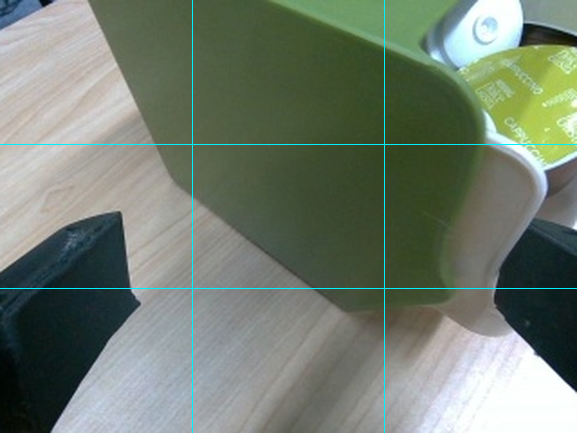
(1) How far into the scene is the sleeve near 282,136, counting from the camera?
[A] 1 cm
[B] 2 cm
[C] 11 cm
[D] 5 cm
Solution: [C]
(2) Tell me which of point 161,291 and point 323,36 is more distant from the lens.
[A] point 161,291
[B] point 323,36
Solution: [A]
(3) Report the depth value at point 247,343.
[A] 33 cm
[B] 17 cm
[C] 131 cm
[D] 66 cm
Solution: [B]
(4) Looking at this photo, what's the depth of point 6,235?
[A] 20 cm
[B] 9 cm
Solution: [A]
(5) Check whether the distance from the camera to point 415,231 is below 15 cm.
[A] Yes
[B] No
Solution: [A]
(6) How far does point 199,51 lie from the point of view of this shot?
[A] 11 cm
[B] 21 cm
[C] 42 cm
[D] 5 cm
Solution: [A]
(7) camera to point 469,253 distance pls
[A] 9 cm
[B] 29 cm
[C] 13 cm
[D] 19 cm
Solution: [A]
